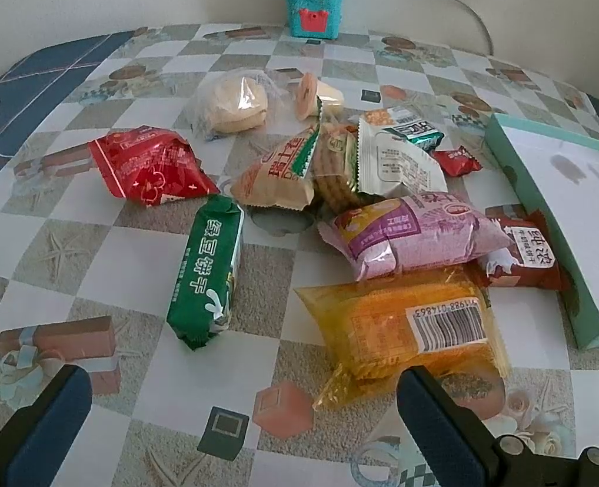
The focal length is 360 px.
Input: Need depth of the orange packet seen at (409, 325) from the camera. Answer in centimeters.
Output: 15.9 cm
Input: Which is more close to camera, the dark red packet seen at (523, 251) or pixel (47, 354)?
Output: pixel (47, 354)
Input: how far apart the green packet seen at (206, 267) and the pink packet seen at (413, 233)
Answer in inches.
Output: 4.2 in
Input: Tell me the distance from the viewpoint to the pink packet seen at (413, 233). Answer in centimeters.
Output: 18.5 cm
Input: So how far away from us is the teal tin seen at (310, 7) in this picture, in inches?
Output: 17.1 in
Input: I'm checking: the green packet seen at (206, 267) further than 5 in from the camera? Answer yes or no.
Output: yes
